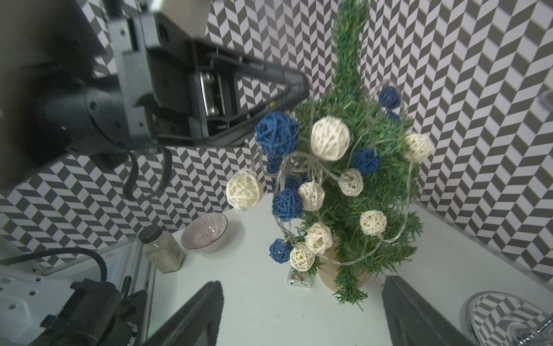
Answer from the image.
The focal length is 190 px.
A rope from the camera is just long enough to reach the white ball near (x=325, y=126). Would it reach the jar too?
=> no
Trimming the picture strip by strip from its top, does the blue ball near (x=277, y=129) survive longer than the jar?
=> no
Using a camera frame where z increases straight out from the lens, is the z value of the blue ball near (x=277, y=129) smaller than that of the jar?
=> yes
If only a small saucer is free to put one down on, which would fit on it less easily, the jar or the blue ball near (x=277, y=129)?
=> the jar
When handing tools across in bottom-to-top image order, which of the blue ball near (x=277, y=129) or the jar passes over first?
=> the jar
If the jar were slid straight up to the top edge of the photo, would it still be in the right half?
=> no
